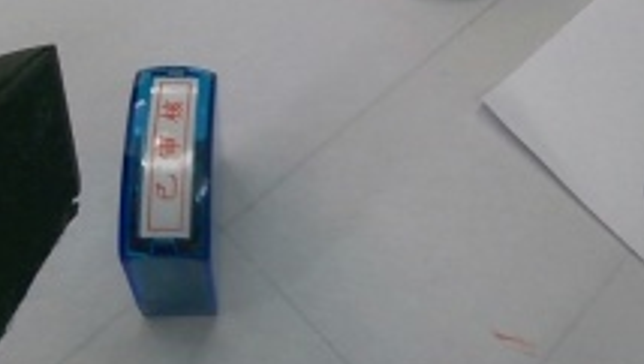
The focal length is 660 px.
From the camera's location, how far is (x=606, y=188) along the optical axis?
21.6cm

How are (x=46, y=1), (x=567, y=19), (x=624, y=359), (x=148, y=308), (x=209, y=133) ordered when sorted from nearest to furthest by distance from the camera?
(x=209, y=133), (x=148, y=308), (x=624, y=359), (x=46, y=1), (x=567, y=19)

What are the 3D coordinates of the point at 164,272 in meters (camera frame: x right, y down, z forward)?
(-0.036, 0.020, 0.149)

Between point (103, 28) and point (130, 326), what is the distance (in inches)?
3.94

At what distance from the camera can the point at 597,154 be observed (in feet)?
0.73

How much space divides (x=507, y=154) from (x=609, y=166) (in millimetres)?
36

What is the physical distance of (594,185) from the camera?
217 millimetres

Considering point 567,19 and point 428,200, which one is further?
point 567,19

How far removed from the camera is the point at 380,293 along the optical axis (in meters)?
0.19

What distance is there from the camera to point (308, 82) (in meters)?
0.22

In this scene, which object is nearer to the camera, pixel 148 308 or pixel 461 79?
pixel 148 308

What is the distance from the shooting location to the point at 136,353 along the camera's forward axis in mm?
178

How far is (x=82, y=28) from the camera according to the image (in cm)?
21.5

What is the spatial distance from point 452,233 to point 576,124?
0.06 m

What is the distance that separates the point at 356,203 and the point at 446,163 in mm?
34

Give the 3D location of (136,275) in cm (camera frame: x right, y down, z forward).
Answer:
(-4.2, 2.1, 14.9)

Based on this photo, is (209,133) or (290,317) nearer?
(209,133)

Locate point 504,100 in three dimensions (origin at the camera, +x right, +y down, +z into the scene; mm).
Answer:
(63, -28, 225)

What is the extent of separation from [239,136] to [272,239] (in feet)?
0.12

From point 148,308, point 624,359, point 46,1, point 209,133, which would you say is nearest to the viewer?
point 209,133

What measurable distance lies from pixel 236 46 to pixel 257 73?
1.3cm

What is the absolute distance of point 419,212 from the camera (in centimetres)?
20.5

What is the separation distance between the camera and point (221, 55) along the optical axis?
0.22 metres
